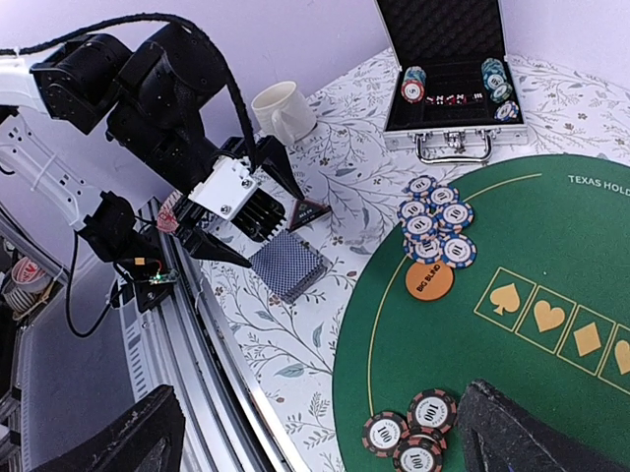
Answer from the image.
Between the surface at x=279, y=120 and the surface at x=390, y=441, what's closest to the camera? Answer in JSON.
Answer: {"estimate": "surface at x=390, y=441"}
Distance of the surface at x=473, y=231 from the lens? (Unit: m) Answer in JSON.
Answer: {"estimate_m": 0.334}
Distance between the surface at x=390, y=441 and the surface at x=389, y=175 please
(Unit: m) Answer in JSON.
Answer: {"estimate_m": 0.326}
what is distance of the surface at x=173, y=308 to the camera
(Unit: m) Answer in JSON.
Answer: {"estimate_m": 0.445}
From the camera's point of view, which is nearer: the surface at x=157, y=436 or the surface at x=389, y=175? Answer in JSON.
Answer: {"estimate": "surface at x=157, y=436"}
Compute the norm of the vector from the surface at x=157, y=436 to the surface at x=279, y=120. (Unit: m) Answer in JSON.
Answer: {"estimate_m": 0.509}
